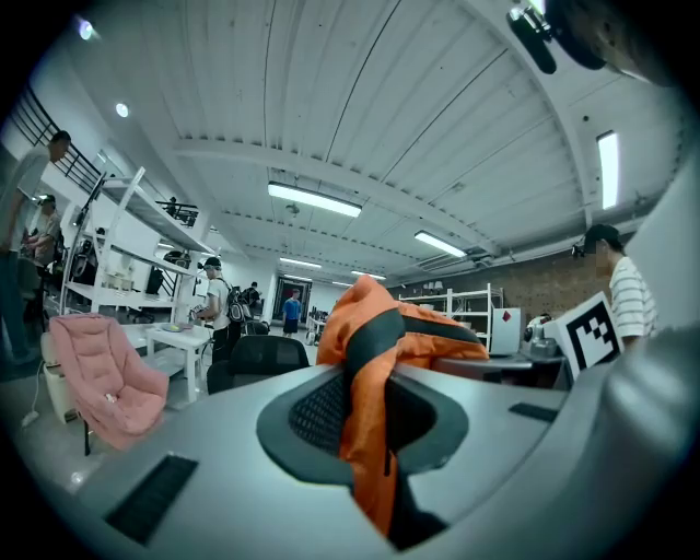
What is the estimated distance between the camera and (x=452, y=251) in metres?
2.791

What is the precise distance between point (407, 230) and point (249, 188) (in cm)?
289.8

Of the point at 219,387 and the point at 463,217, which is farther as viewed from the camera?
the point at 463,217

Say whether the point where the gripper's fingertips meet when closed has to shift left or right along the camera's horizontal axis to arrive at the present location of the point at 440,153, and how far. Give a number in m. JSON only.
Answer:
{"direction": "right", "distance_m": 0.919}

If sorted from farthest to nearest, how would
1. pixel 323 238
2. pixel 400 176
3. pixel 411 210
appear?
pixel 323 238 > pixel 411 210 > pixel 400 176

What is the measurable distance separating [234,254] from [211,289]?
3578 mm

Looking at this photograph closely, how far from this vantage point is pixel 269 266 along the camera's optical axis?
14.944ft

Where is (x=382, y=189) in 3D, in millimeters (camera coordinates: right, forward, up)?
(379, 1964, 1149)

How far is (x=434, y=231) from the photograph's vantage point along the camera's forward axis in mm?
2911

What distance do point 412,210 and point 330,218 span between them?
1.519 m

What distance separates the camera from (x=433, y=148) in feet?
4.407

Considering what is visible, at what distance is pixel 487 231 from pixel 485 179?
1.374 m

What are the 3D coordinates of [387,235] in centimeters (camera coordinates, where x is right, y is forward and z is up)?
(73.1, 336.5, 90.3)

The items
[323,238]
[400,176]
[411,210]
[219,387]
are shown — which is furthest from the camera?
[323,238]

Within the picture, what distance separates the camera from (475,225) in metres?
2.466

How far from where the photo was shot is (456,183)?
171.8cm

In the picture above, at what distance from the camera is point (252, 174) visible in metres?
1.933

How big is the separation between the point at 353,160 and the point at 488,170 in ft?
5.202

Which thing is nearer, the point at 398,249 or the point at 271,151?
the point at 271,151

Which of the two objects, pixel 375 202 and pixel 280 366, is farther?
pixel 375 202

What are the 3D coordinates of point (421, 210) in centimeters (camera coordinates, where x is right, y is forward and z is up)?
(98.5, 217.1, 97.8)

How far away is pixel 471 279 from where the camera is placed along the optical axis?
3656 millimetres

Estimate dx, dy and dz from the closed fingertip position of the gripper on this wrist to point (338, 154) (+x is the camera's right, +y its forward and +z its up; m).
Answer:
(-0.171, 1.506, 1.464)

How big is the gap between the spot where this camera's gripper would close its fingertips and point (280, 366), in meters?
0.733

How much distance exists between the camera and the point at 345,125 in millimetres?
1254

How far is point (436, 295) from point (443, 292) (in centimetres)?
49.9

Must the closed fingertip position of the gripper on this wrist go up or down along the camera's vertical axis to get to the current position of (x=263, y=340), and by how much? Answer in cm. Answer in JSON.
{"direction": "down", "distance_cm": 22.8}
